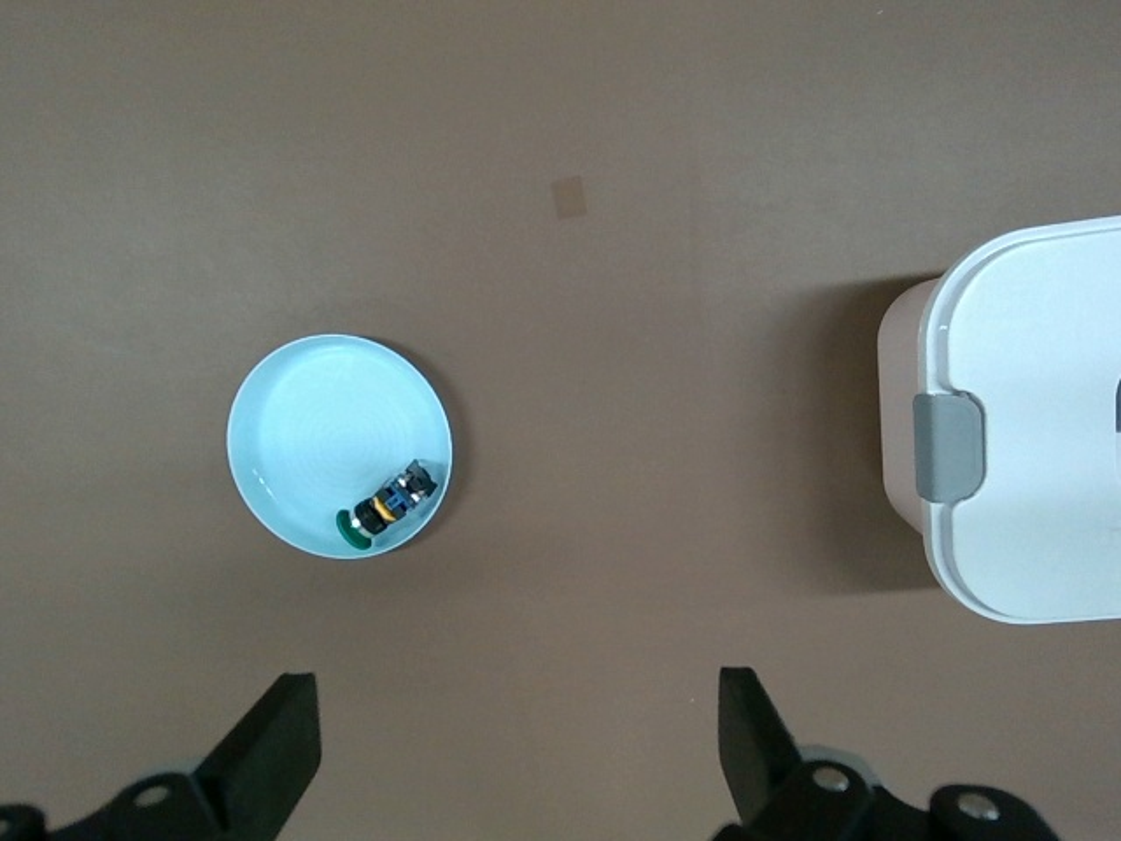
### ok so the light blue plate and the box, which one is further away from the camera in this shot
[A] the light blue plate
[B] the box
[A] the light blue plate

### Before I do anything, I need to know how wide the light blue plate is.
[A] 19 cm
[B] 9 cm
[A] 19 cm

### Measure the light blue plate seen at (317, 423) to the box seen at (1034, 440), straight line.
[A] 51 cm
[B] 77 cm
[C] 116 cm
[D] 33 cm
[A] 51 cm

